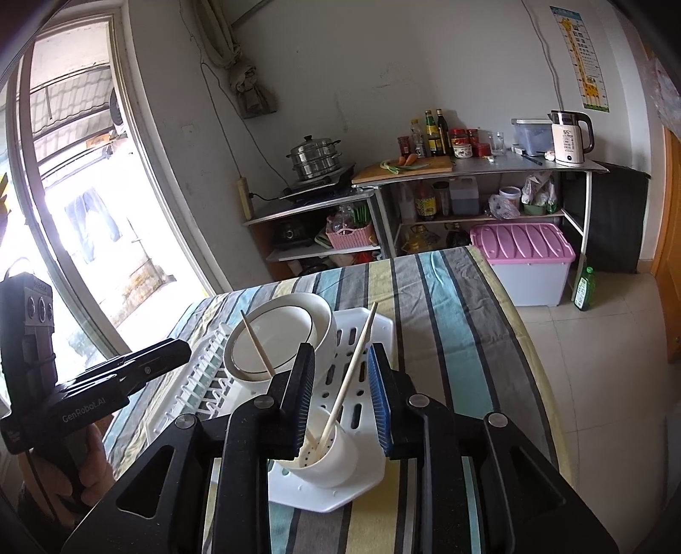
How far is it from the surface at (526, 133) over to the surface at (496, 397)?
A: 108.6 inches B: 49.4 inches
B
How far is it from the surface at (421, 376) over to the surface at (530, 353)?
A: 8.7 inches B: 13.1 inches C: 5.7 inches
C
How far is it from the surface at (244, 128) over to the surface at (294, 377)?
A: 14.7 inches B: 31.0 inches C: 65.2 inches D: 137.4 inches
C
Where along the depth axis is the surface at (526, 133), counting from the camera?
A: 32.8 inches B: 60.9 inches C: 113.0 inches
A
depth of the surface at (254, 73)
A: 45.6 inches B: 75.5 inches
A
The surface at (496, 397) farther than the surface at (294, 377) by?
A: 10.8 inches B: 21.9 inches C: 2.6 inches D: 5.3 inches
D
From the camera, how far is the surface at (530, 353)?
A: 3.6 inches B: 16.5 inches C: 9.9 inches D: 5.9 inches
C
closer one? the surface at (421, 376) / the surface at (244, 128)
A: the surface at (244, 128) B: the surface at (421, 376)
B
